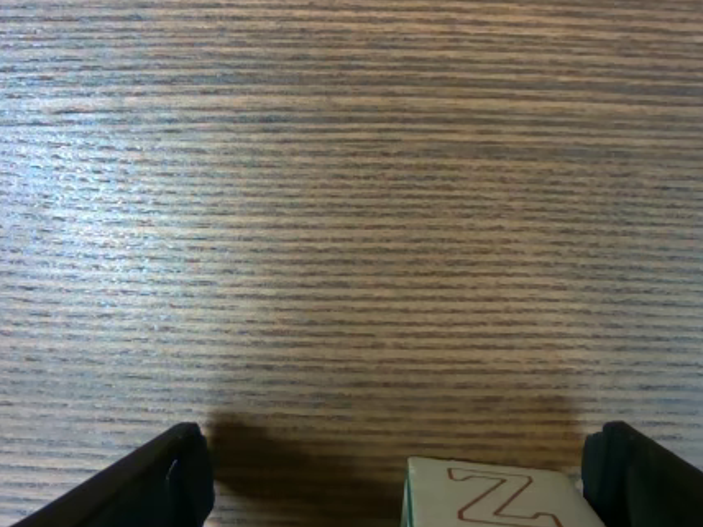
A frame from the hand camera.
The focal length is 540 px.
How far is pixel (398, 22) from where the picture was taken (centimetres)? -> 10.0 cm
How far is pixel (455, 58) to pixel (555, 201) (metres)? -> 0.033 m
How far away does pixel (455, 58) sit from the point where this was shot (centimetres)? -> 9.9 cm
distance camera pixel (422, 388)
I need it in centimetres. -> 10.1 cm
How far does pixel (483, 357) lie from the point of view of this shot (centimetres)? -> 10.0 cm
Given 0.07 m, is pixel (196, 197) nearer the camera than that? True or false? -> false
